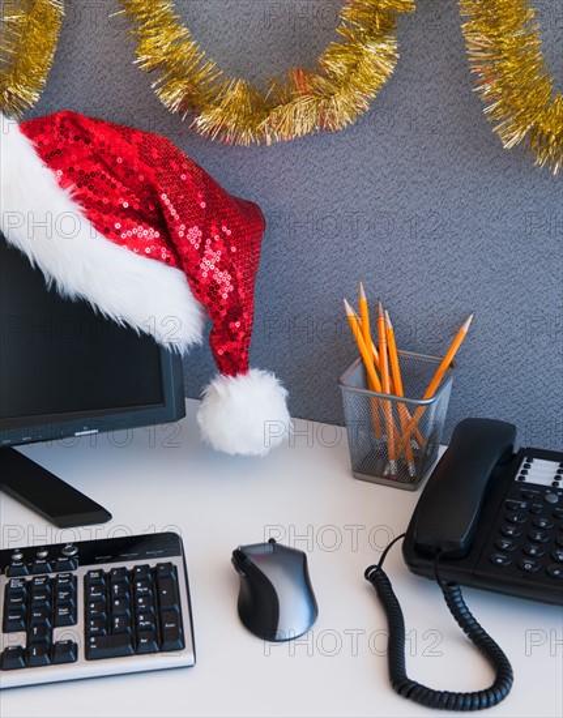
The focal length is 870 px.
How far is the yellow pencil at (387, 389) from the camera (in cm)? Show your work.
Edges: (379, 303), (392, 473)
True size across the line of sight ≈ 15.9 cm
Apparent size = √((392 − 379)² + (473 − 303)²) = 170 px
Distance = focal length × true size ÷ apparent size = 870 × 15.9 ÷ 170 = 81.4 cm
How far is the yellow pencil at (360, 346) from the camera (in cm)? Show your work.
Edges: (346, 300), (376, 392)
True size across the line of sight ≈ 9.0 cm
Apparent size = √((376 − 346)² + (392 − 300)²) = 97 px
Distance = focal length × true size ÷ apparent size = 870 × 9.0 ÷ 97 = 80.7 cm
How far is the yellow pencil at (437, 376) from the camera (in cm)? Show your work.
Edges: (471, 314), (407, 448)
True size across the line of sight ≈ 13.6 cm
Apparent size = √((471 − 407)² + (448 − 314)²) = 148 px
Distance = focal length × true size ÷ apparent size = 870 × 13.6 ÷ 148 = 79.9 cm
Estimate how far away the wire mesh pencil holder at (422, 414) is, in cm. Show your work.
Edges: (400, 350), (400, 488)
True size across the line of sight ≈ 12.8 cm
Apparent size = 488 − 350 = 138 px
Distance = focal length × true size ÷ apparent size = 870 × 12.8 ÷ 138 = 80.7 cm
